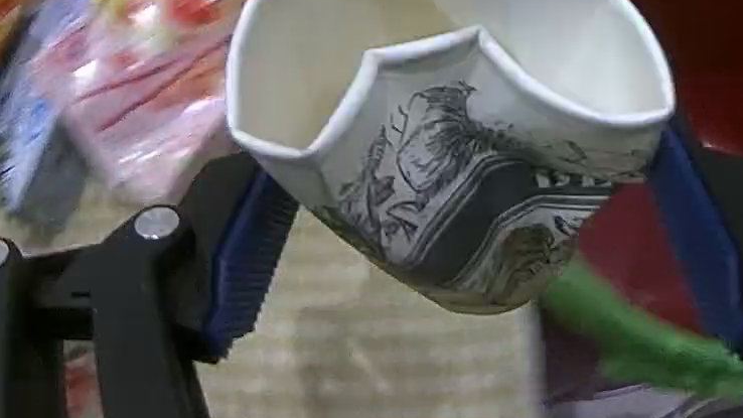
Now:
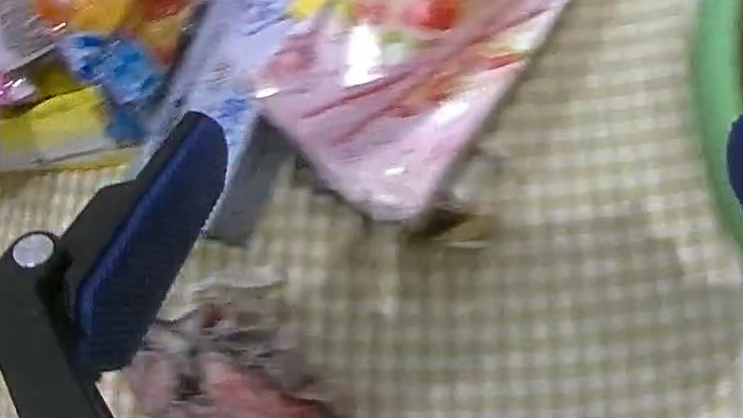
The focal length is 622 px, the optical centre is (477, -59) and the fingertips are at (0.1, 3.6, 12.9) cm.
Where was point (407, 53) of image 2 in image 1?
[167, 47]
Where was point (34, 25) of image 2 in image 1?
out of view
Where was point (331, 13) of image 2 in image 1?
[103, 10]
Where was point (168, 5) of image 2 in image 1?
out of view
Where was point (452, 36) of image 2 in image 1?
[210, 32]
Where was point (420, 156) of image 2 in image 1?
[172, 143]
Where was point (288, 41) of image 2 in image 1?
[64, 36]
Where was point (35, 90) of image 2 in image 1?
out of view
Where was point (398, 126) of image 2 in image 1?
[156, 114]
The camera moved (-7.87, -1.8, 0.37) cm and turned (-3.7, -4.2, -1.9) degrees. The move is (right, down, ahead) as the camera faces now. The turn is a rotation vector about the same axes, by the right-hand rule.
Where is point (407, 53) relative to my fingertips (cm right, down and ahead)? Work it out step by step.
Match in image 1: (167, 47)
Lens distortion: too large to triangulate
Estimated depth ≈ 22.2 cm
Right of the camera = (x - centre x) × depth / focal length = (407 - 477) × 22.2 / 622 = -2.5 cm
Down from the camera = (y - centre y) × depth / focal length = (53 - (-59)) × 22.2 / 622 = 4.0 cm
From the fingertips = (right, down, depth) - fingertips = (-2.5, 4.0, 22.2) - (0.1, 3.6, 12.9) = (-2.6, 0.4, 9.3) cm
Would the fingertips close on that exact spot? no
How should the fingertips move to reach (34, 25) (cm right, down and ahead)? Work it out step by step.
Match in image 1: out of view, so can't triangulate
Estimated depth ≈ 22.6 cm
Right of the camera ≈ -19.9 cm
Down from the camera ≈ 3.8 cm
From the fingertips = (right, down, depth) - fingertips = (-19.9, 3.8, 22.6) - (0.1, 3.6, 12.9) = (-20.0, 0.2, 9.7) cm
Would the fingertips close on that exact spot? no
